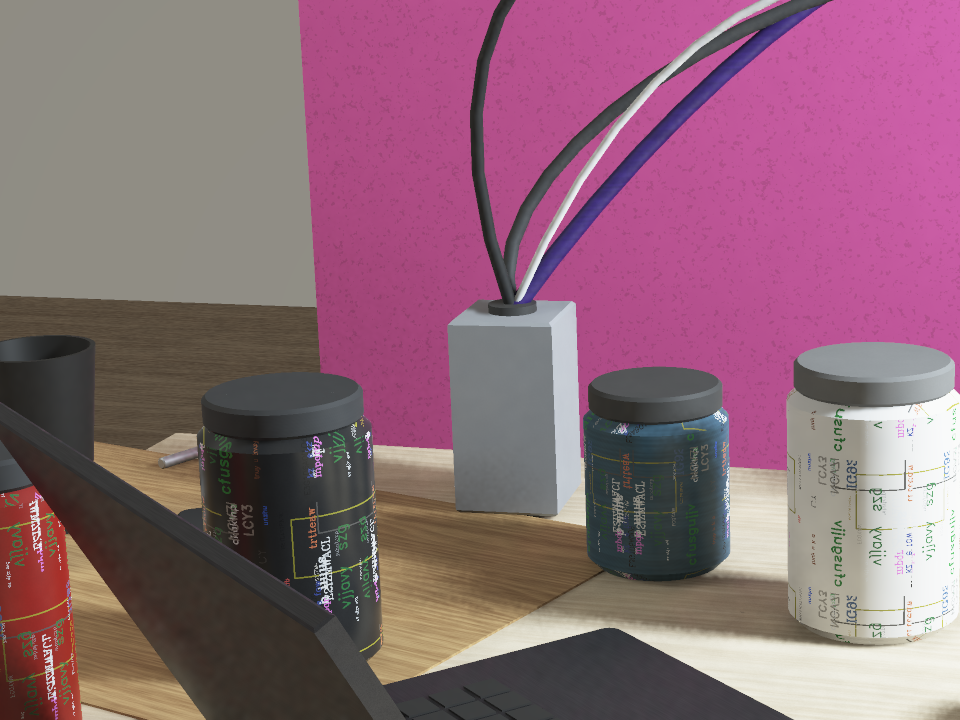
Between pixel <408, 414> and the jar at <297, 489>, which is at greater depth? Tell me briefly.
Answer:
Of pixel <408, 414> and the jar at <297, 489>, the one with the larger depth is pixel <408, 414>.
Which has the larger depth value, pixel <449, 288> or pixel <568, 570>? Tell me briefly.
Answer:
Comparing pixel <568, 570> and pixel <449, 288>, the more distant object is pixel <449, 288>.
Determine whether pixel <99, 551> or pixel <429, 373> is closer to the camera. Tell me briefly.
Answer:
Of pixel <99, 551> and pixel <429, 373>, the shallower in depth is pixel <99, 551>.
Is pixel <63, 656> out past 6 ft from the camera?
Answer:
No.
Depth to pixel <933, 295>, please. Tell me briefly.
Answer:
Pixel <933, 295> sits 5.1 ft from the camera.
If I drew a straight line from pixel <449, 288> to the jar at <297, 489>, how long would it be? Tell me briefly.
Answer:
The segment joining pixel <449, 288> and the jar at <297, 489> has a length of 2.3 ft.
